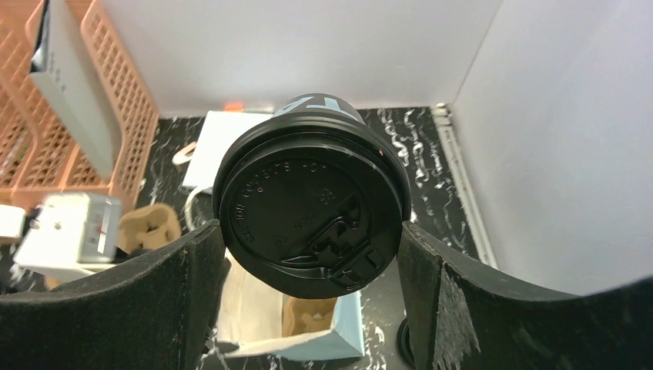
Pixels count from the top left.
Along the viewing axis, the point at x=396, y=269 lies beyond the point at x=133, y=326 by 54.0 cm.
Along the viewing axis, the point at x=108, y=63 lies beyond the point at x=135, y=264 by 48.8 cm.
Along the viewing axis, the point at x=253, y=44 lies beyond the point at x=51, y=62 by 23.7 cm.
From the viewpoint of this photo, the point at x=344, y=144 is 12.7 cm away.
